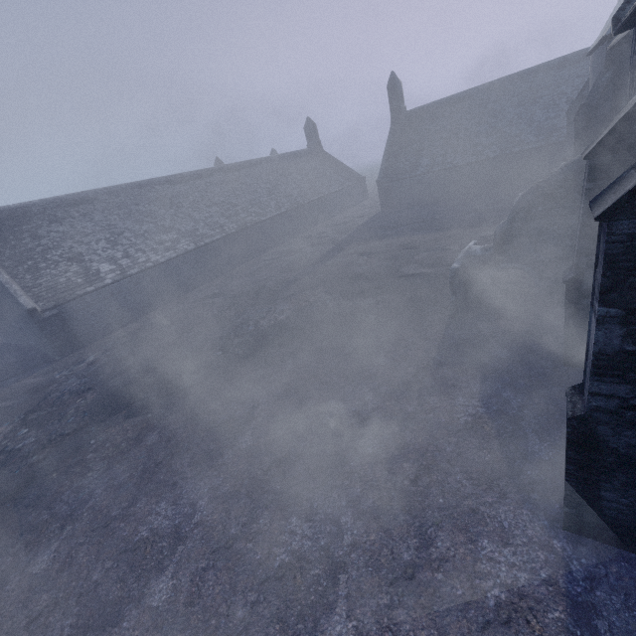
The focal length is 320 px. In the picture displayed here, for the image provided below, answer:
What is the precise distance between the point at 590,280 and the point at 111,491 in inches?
484

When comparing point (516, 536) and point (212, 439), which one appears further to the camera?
point (212, 439)

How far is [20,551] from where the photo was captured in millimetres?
7199

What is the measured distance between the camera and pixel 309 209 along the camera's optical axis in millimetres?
38125

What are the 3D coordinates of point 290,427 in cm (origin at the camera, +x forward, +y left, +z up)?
(847, 73, -292)

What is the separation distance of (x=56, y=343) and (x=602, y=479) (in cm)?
2378

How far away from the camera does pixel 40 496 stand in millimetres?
8633

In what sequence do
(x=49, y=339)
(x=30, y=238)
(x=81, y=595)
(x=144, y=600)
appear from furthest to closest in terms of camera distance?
(x=30, y=238) > (x=49, y=339) > (x=81, y=595) > (x=144, y=600)

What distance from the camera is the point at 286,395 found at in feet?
32.2

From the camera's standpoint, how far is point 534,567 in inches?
180

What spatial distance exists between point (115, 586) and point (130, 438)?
4658 mm

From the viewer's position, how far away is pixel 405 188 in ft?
111

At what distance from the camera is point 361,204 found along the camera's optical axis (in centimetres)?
4569

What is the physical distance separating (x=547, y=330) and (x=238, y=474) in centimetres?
937

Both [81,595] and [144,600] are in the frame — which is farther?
[81,595]

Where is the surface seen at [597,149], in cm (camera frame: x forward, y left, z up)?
(570, -501, 302)

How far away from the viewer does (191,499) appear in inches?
285

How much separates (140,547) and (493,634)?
21.0ft

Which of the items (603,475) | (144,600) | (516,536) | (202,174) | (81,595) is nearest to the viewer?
(603,475)

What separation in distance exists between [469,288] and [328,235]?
21.3 meters

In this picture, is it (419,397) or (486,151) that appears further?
(486,151)

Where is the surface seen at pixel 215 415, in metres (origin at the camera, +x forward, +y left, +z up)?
(9.81, 3.17, -3.02)

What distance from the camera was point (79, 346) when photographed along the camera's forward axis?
766 inches
